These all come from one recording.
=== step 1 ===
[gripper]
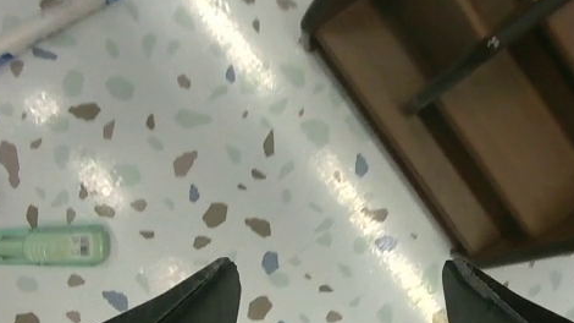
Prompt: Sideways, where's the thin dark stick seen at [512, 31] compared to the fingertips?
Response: Around 7.4 centimeters to the right.

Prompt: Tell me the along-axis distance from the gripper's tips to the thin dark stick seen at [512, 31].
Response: The thin dark stick seen at [512, 31]: 10.9 centimeters.

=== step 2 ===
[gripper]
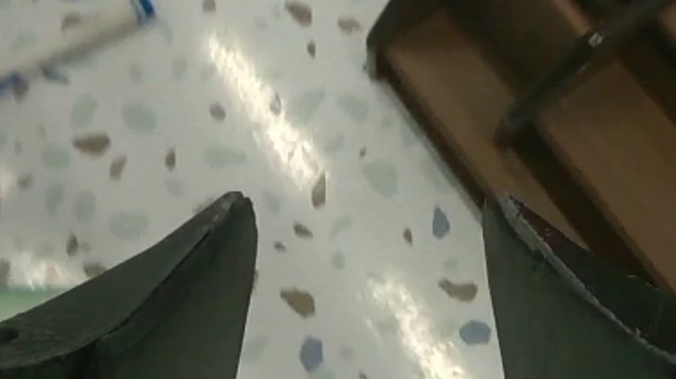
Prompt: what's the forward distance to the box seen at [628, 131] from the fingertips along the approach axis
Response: 10.2 centimeters more.

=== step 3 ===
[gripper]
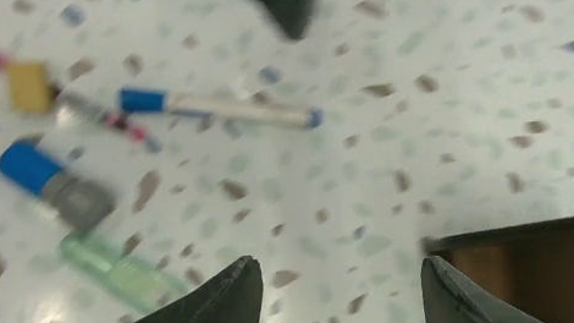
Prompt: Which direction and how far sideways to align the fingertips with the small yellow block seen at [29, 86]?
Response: For the small yellow block seen at [29, 86]: 20.2 centimeters to the left.

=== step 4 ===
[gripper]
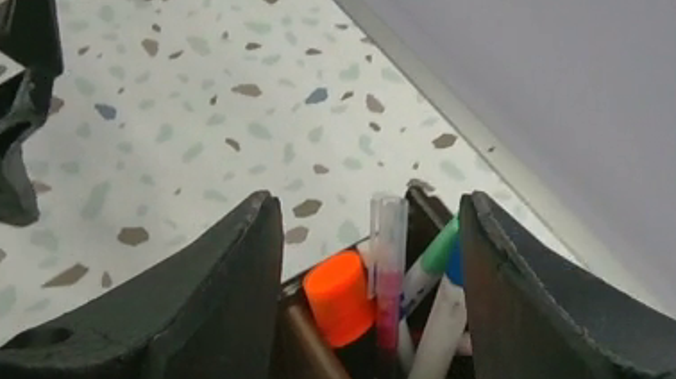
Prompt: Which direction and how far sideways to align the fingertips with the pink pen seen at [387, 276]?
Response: 0.7 centimeters to the right to line up with the pink pen seen at [387, 276].

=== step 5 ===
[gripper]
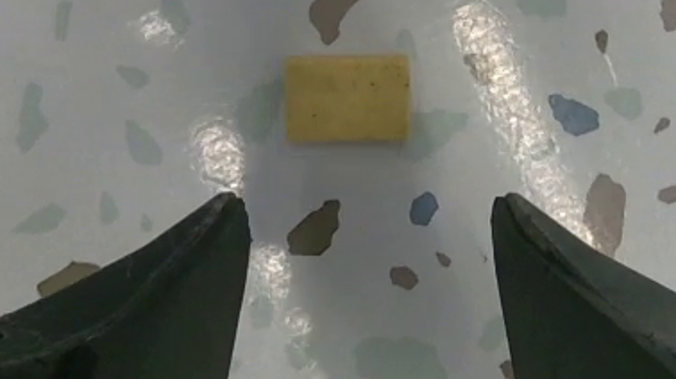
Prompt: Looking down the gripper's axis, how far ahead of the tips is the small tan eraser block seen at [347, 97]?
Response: 3.9 centimeters along the approach axis.

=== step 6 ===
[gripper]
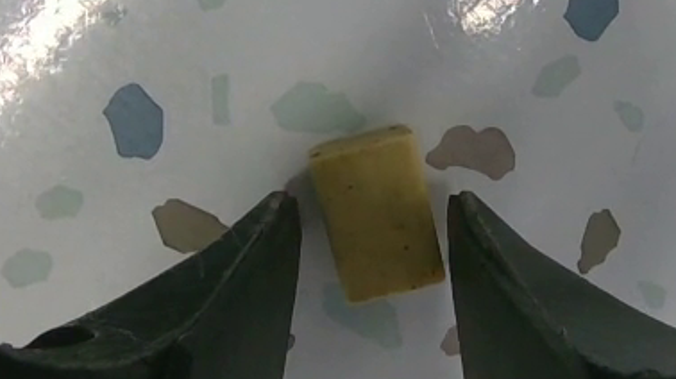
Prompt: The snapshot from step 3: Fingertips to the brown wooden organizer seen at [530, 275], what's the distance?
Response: Close to 22.1 centimeters.

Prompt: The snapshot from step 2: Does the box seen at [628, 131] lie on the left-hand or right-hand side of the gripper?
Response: I'm going with right.

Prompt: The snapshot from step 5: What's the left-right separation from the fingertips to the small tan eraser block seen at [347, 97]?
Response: It's 0.5 centimeters to the left.

